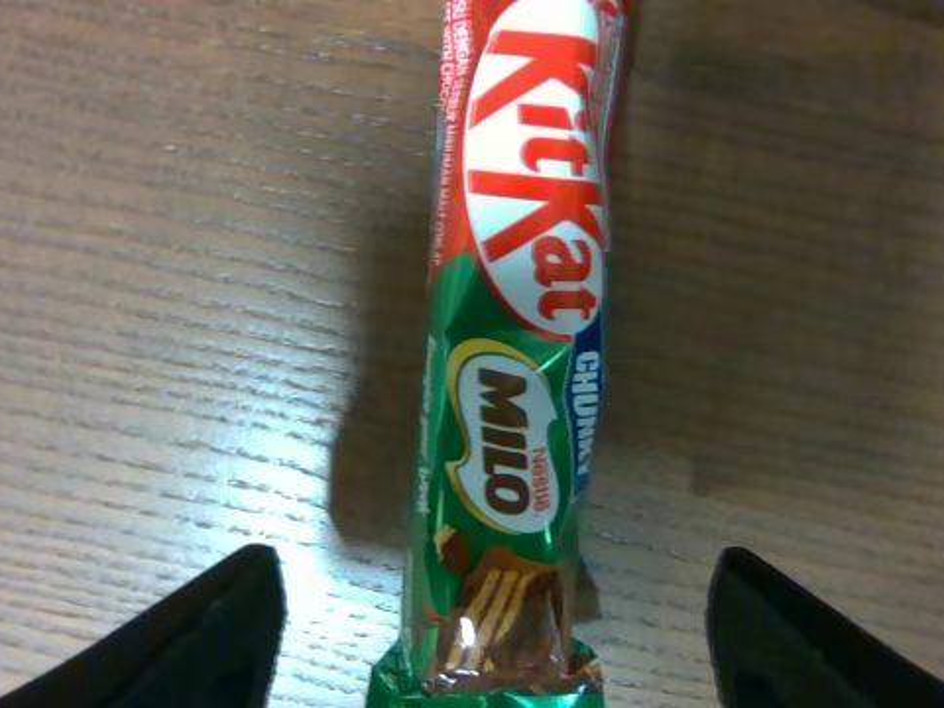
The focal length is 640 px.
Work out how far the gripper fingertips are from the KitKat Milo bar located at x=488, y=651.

That's about 0.4 inches.

